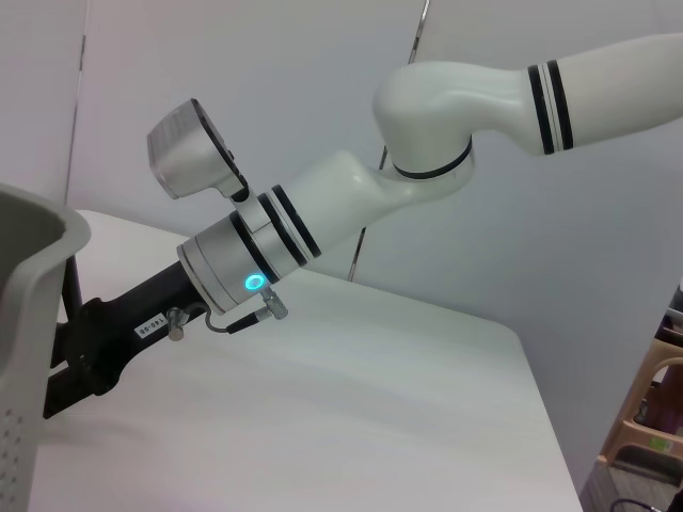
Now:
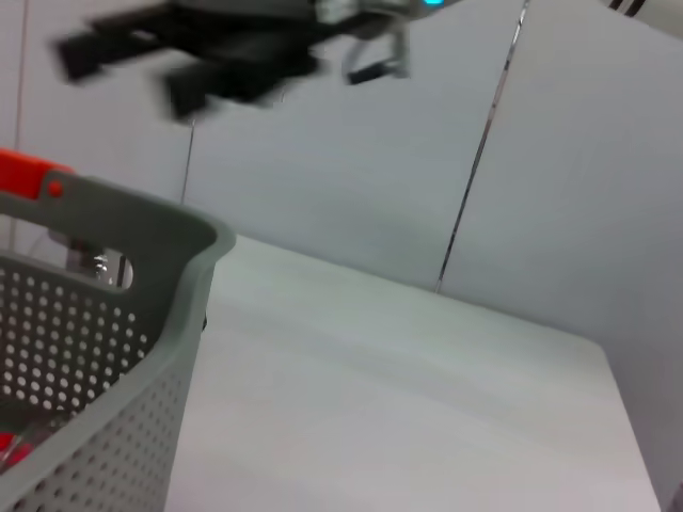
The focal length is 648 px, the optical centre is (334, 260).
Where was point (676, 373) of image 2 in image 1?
[587, 355]
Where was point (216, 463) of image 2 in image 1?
[92, 494]
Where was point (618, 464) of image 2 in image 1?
[536, 457]
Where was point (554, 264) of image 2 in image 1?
[467, 248]
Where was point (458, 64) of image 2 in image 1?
[366, 38]
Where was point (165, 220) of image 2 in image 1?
[4, 211]
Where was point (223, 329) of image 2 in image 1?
hidden
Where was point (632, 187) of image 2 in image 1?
[543, 168]
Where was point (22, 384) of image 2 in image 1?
out of view
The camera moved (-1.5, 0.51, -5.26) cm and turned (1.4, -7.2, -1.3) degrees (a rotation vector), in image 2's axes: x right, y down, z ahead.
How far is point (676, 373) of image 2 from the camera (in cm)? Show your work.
Same point in image 1: (587, 355)
Lens distortion: small
With the camera's turn undone = (587, 355) rotated by (-1.4, 7.2, 1.3) degrees = (685, 385)
Disparity in y = 385 - 373 = 12 px
Pixels from centre = 385 - 260 = 125 px
Depth = (focal length * move down - pixels from centre * move ahead) / disparity = (648 * 0.51 - 125 * (-5.26)) / 12 = (330.48 - (-657.5)) / 12 = 987.98 / 12 = 82.3 cm
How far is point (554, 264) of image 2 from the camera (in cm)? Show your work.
Same point in image 1: (467, 248)
Lens distortion: small
With the camera's turn undone = (467, 248) rotated by (-1.4, 7.2, 1.3) degrees = (555, 268)
Disparity in y = 268 - 264 = 4 px, too small to triangulate
Depth by eye ≈ 83.2 cm
